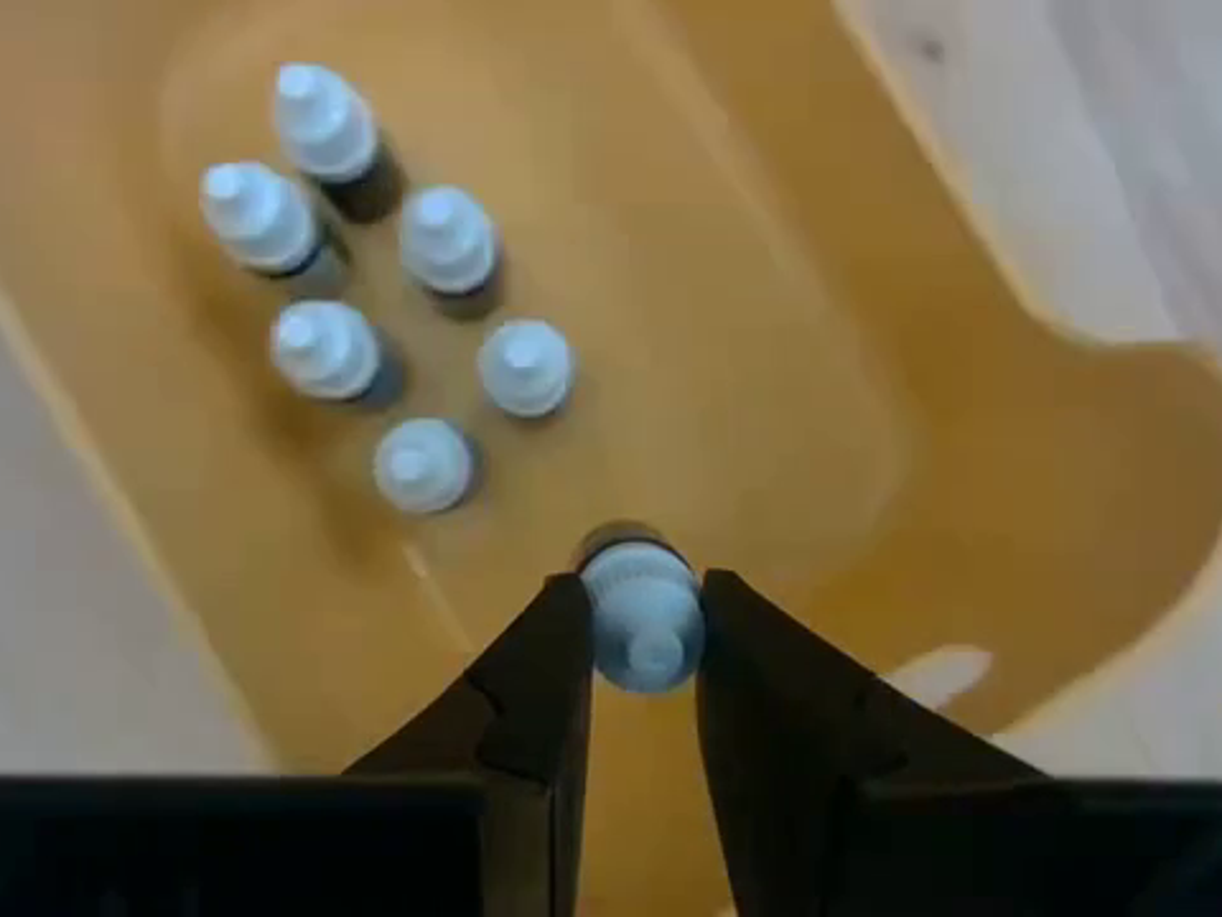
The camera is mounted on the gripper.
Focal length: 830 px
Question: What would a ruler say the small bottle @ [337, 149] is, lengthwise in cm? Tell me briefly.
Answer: Measured end to end, the small bottle @ [337, 149] is approximately 3.8 cm.

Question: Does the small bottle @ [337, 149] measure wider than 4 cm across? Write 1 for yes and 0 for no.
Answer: 0

